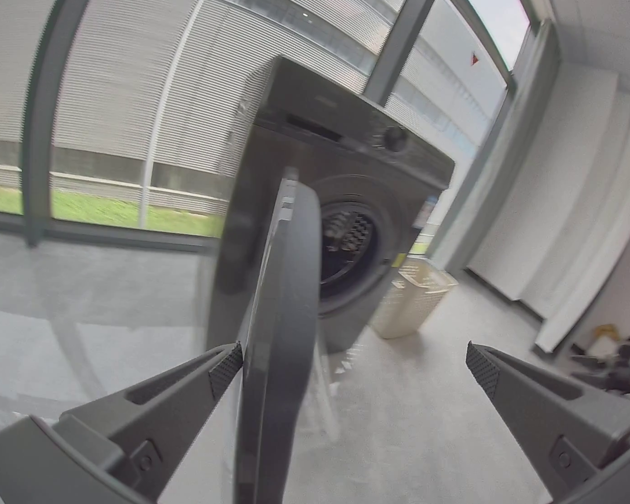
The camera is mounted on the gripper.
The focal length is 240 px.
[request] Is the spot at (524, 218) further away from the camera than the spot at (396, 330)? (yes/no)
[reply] Yes
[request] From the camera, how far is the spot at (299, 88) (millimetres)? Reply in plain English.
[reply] The spot at (299, 88) sits 335mm from the camera.
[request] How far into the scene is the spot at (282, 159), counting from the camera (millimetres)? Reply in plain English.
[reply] The depth of the spot at (282, 159) is 402mm.
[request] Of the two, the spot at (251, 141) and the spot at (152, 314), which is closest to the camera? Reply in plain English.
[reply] Depth-wise, of the spot at (251, 141) and the spot at (152, 314), the nearer is the spot at (251, 141).
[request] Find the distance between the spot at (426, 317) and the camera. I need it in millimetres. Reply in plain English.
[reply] The z-distance from the camera to the spot at (426, 317) is 1156mm.
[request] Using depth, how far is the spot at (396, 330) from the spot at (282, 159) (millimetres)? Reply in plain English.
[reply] Going straight from the spot at (396, 330) to the spot at (282, 159) covers 978mm.
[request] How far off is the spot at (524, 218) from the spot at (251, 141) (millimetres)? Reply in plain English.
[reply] The vector from the spot at (251, 141) to the spot at (524, 218) has a length of 2798mm.
